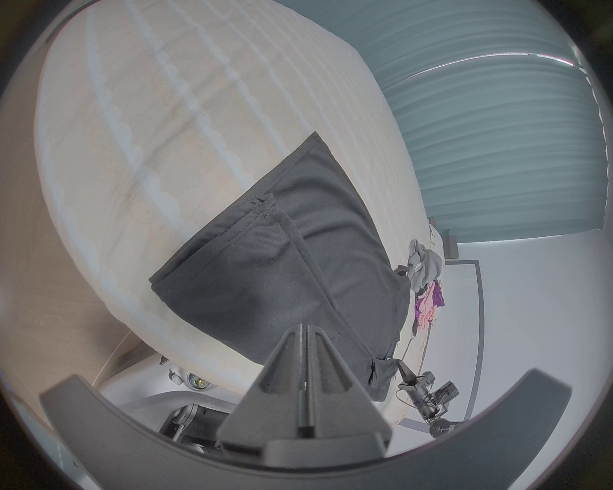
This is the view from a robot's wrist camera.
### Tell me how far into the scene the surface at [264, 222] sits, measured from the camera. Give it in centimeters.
17.2cm

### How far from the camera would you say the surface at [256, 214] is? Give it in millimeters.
166mm

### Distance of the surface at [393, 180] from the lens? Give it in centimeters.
53.0cm

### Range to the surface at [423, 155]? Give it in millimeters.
1180mm

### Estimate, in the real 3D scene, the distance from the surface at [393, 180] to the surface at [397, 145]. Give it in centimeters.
37.0cm

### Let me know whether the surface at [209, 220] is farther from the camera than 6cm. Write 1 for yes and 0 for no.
1

